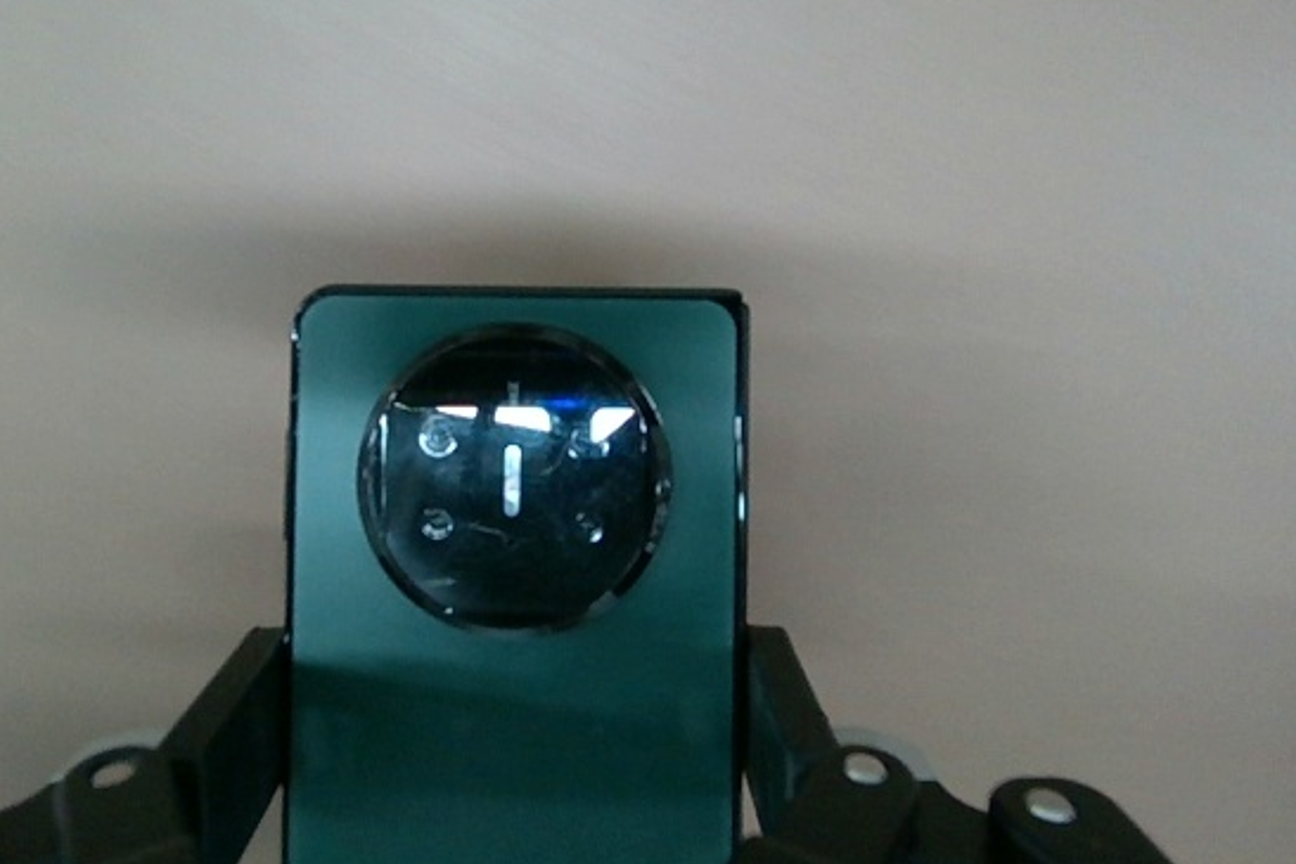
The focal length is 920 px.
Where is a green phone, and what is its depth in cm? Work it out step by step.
Position in the image: (515, 460)
Endpoints: (289, 579), (742, 583)
Size in the image = sqrt((742 - 289)^2 + (583 - 579)^2) = 453 px
Physical size ≈ 6.8 cm
Depth = focal length * physical size / size in the image = 920 * 6.8 / 453 = 13.8 cm
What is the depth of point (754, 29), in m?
0.208
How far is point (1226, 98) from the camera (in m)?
0.214
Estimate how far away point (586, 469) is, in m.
0.134
